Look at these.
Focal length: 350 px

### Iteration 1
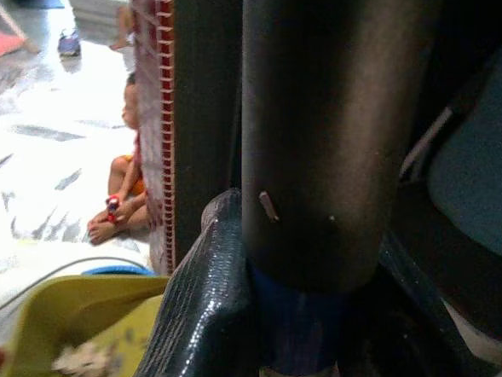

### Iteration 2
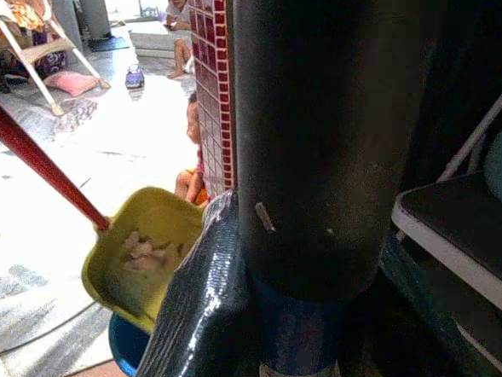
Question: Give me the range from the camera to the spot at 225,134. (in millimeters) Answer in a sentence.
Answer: It's 708 millimetres away.

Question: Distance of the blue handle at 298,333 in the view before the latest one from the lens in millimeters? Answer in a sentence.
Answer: It's roughly 64 millimetres from the lens.

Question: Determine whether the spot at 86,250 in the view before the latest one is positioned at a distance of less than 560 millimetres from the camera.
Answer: No.

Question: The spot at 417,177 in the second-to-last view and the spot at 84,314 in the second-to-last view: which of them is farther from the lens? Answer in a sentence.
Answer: The spot at 417,177 in the second-to-last view is deeper.

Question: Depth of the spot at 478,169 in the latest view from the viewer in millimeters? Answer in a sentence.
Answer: The camera is 864 millimetres from the spot at 478,169 in the latest view.

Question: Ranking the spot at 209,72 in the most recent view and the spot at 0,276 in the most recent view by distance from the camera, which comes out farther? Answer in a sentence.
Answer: The spot at 0,276 in the most recent view is further away.

